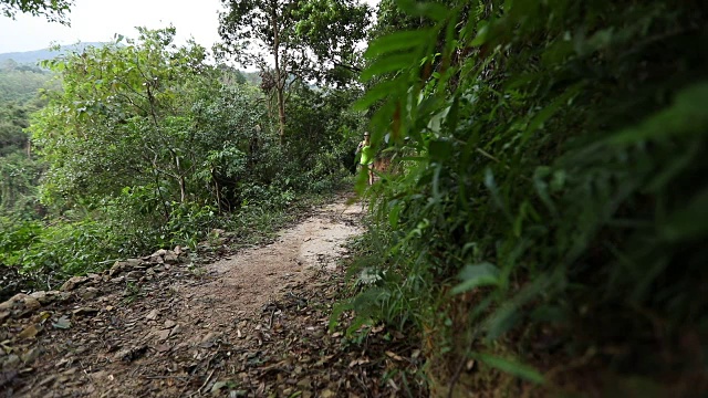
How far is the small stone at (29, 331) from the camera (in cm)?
222.1
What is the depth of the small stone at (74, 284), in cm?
296.7
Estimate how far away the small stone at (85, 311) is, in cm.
258.2
